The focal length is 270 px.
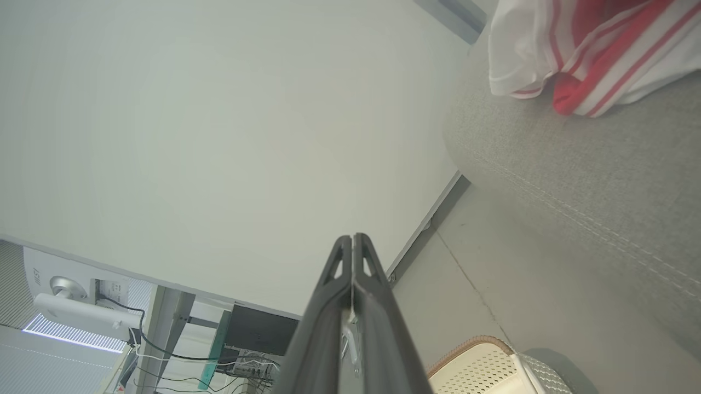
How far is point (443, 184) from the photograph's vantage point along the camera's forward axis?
78.9cm

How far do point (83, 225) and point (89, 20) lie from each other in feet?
1.670

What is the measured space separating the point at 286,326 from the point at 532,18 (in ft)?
6.430

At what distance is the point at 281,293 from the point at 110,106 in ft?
2.221

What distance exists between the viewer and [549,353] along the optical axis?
467 millimetres

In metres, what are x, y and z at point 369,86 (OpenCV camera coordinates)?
(0.046, -0.317, 0.639)

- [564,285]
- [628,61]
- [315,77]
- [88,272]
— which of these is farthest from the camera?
[88,272]

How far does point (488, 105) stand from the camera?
0.973 feet

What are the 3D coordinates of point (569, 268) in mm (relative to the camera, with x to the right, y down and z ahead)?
(406, 92, 488)

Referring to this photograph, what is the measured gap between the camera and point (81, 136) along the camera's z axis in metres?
0.606

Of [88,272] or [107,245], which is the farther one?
[88,272]

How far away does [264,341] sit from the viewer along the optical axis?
5.209 ft

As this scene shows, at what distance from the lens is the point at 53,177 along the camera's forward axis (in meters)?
0.639

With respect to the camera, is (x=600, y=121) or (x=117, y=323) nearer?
(x=600, y=121)

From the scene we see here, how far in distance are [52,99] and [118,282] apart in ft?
2.527

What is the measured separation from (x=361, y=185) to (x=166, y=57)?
1.741 feet

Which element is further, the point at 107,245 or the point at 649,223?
the point at 107,245

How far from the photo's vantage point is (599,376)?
0.391m

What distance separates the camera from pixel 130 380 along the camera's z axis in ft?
3.735

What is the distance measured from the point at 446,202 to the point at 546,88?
27.41 inches

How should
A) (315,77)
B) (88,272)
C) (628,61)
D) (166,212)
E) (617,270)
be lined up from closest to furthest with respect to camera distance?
(628,61), (617,270), (315,77), (166,212), (88,272)

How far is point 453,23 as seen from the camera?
0.596m

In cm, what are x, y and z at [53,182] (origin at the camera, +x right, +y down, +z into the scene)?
(-75.1, -9.3, 64.5)
